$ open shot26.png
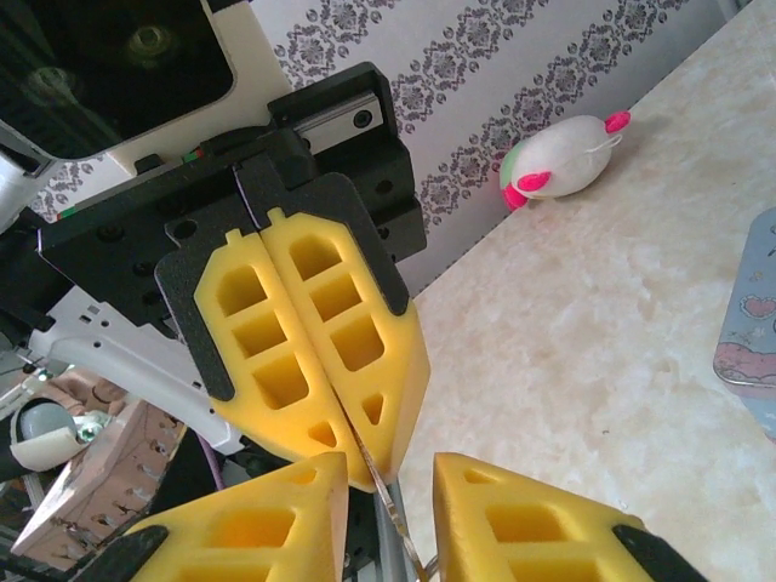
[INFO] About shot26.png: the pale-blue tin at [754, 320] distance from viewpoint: 0.258 m
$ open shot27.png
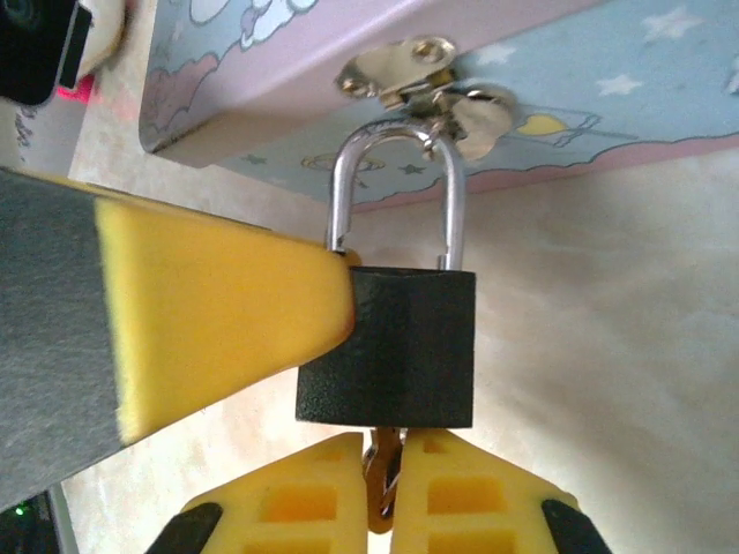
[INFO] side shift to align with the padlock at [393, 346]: Right: 0.004 m
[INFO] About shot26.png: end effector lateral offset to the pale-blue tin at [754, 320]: Right: 0.201 m
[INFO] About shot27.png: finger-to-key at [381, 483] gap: 0.021 m
